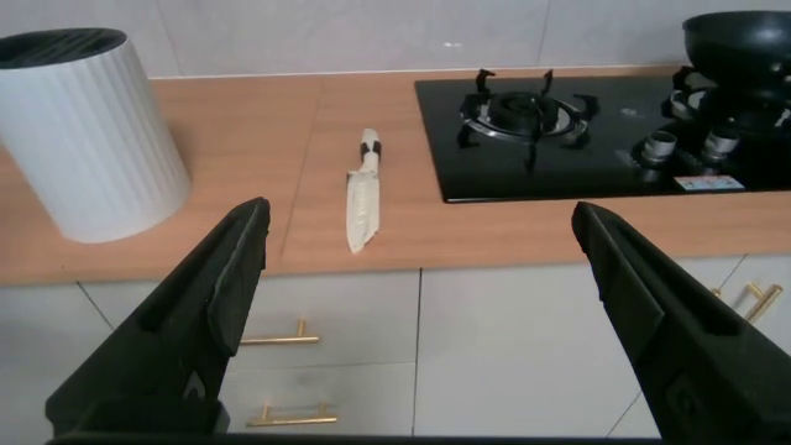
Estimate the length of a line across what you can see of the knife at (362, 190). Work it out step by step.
Real span ≈ 4.3 cm
Opposite edges: (346, 190), (380, 191)
Span in pixels = sqrt((380 - 346)^2 + (191 - 190)^2) = 34 px
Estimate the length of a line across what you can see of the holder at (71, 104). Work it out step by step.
Real span ≈ 22.9 cm
Opposite edges: (41, 31), (126, 236)
Span in pixels = sqrt((126 - 41)^2 + (236 - 31)^2) = 222 px
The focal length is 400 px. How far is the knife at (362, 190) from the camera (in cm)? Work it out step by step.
Depth = focal length * real span / span in pixels = 400 * 4.3 / 34 = 50.6 cm
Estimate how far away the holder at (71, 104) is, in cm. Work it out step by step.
Depth = focal length * real span / span in pixels = 400 * 22.9 / 222 = 41.3 cm
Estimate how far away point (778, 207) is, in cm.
51.5
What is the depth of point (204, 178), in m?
0.555
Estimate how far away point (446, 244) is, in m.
0.449
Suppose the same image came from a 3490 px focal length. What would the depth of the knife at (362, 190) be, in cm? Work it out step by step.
Depth = focal length * real span / span in pixels = 3490 * 4.3 / 34 = 441.4 cm
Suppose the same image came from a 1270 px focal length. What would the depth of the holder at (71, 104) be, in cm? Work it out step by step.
Depth = focal length * real span / span in pixels = 1270 * 22.9 / 222 = 131.0 cm
